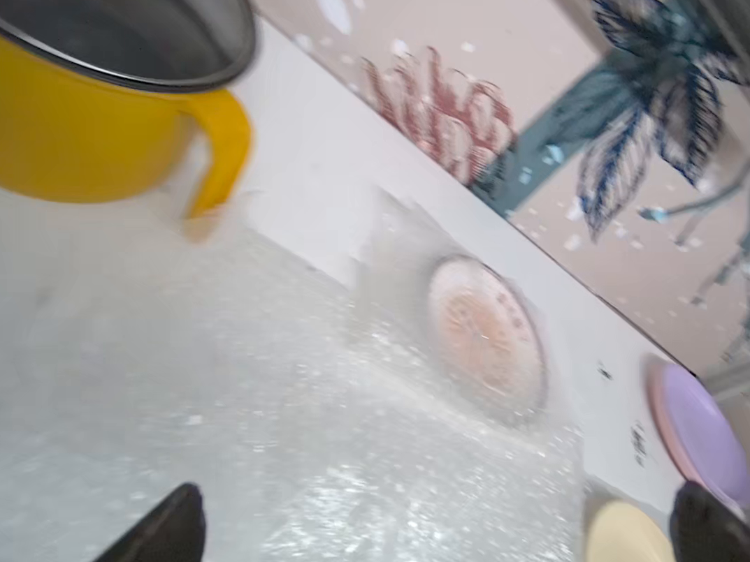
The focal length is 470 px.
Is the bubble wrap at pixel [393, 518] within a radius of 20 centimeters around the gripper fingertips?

No.

